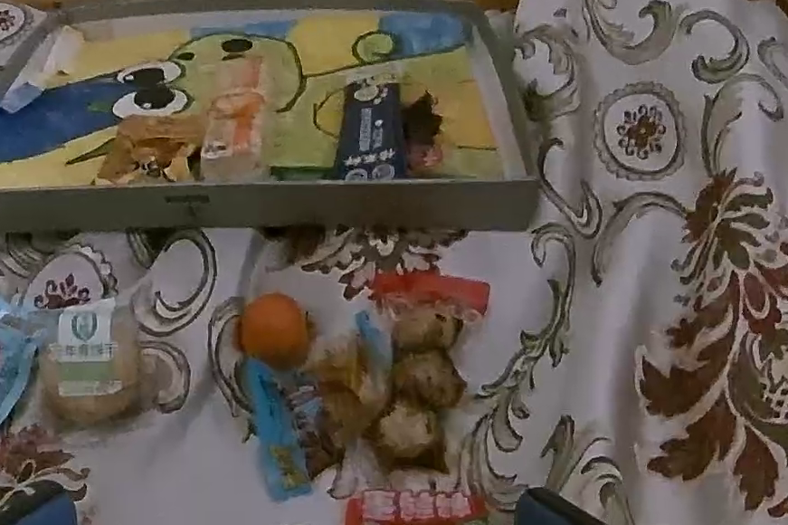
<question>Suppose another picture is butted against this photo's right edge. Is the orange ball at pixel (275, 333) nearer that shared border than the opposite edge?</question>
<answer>no</answer>
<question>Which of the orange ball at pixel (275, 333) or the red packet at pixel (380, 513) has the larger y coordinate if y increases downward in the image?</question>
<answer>the red packet</answer>
